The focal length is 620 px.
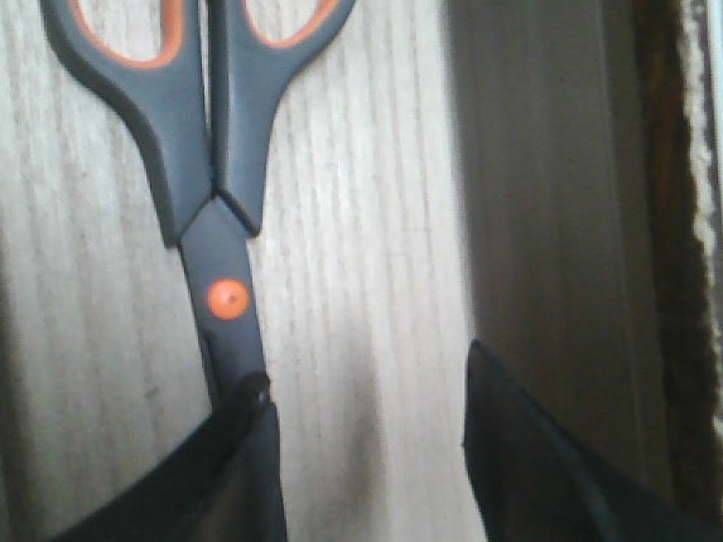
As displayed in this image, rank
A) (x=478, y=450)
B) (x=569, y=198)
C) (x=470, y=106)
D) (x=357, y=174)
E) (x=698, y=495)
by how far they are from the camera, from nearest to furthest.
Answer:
(x=478, y=450) → (x=698, y=495) → (x=357, y=174) → (x=470, y=106) → (x=569, y=198)

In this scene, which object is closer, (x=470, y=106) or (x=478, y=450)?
(x=478, y=450)

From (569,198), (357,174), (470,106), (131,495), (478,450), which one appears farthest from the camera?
(569,198)

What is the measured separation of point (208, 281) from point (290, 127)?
0.048 metres

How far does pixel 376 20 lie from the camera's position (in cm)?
18.1

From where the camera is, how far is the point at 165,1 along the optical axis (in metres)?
0.138

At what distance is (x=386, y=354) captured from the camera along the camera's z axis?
0.603ft

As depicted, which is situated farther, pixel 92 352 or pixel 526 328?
pixel 526 328

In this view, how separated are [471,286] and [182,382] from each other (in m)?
0.097

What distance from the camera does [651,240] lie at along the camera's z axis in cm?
12.9

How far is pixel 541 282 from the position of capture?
0.219m

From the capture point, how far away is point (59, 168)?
0.426 ft

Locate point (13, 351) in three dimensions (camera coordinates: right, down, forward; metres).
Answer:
(-0.069, 0.016, 0.125)

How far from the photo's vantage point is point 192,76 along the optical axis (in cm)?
13.6

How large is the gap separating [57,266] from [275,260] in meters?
0.052

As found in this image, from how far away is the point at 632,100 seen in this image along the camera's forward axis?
5.07 inches

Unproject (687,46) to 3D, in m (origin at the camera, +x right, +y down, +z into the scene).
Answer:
(0.062, -0.043, 0.118)

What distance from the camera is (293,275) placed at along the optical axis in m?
0.166

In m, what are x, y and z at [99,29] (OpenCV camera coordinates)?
(-0.055, -0.051, 0.131)

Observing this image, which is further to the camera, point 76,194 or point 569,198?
point 569,198

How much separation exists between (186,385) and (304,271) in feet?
0.139

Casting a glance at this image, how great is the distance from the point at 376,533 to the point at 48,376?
101 millimetres

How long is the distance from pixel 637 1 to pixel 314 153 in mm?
85
